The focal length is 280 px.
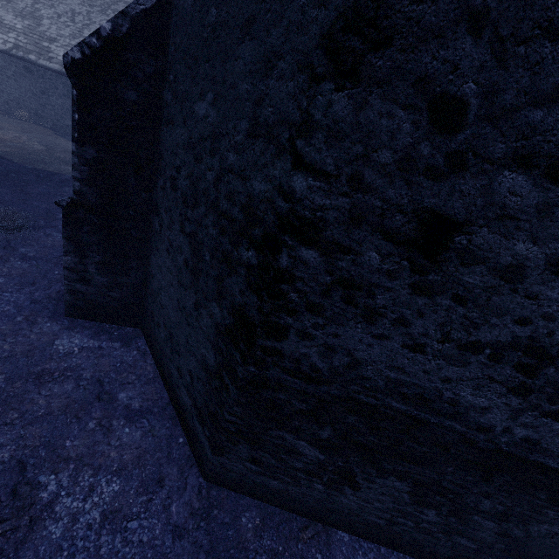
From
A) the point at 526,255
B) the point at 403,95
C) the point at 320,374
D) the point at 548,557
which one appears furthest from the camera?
the point at 548,557

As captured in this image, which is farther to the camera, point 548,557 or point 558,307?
point 548,557

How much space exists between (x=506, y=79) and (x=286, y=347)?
218cm

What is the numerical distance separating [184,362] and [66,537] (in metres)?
2.01

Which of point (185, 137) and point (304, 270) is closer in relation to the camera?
point (304, 270)

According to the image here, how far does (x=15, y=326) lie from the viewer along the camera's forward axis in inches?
185

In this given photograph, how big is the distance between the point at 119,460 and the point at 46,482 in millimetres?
719

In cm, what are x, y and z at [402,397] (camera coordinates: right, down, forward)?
(107, 103, 243)

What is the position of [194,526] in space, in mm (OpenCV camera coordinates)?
(-996, 2885, 3268)

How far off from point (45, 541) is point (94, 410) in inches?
56.7

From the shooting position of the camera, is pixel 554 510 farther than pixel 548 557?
No

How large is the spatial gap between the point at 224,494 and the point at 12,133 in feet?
57.2

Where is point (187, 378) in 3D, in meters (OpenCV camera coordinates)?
(-1.25, 1.35, 3.79)

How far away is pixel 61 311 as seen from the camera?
5.26m

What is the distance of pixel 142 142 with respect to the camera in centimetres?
383

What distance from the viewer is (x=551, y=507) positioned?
2730 millimetres

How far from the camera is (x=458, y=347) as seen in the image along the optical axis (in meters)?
2.11

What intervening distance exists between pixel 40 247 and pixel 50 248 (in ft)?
0.59

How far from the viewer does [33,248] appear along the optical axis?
21.4 feet

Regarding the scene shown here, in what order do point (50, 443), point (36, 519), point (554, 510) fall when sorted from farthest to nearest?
point (50, 443) > point (36, 519) > point (554, 510)

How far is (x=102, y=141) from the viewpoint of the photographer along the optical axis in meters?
3.78

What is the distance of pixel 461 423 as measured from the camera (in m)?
2.42

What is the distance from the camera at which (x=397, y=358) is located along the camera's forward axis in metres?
2.26
